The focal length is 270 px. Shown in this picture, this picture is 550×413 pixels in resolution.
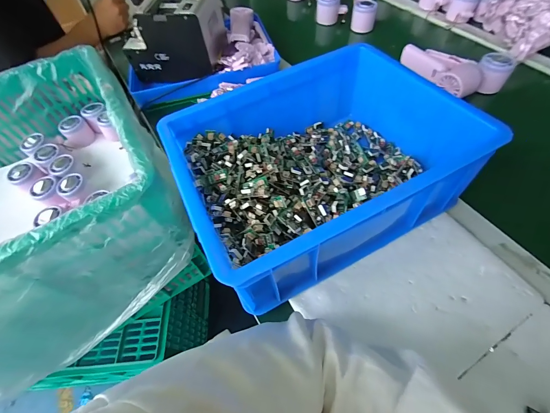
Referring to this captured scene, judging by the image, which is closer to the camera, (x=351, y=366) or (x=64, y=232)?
(x=351, y=366)

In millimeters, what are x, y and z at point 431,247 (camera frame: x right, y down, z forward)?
(205, 53, 362)

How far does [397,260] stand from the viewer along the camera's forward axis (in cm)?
35.6

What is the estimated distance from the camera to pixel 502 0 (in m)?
0.563

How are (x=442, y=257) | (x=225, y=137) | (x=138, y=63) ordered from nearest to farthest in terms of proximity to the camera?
(x=442, y=257) < (x=225, y=137) < (x=138, y=63)

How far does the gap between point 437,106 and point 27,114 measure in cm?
82.1

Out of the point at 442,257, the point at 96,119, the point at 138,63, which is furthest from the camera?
the point at 96,119

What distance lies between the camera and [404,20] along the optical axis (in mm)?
779

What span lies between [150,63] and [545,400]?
2.506 feet

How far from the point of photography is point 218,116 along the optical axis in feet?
1.278

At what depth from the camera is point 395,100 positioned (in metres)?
0.419

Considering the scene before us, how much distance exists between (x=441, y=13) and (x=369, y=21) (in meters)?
0.186

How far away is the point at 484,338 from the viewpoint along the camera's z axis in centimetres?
30.7

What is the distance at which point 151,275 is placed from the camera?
52.8cm

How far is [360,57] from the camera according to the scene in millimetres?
422

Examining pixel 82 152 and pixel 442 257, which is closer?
pixel 442 257

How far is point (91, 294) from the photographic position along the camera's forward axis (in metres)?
0.498

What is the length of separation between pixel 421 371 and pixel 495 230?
0.915ft

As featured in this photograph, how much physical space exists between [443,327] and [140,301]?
19.99 inches

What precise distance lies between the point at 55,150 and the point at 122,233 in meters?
0.331

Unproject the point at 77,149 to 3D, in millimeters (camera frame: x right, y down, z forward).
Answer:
(-469, -136, 647)

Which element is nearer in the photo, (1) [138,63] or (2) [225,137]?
(2) [225,137]

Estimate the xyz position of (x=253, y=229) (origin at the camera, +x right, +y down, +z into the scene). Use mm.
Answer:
(-22, 24, 283)
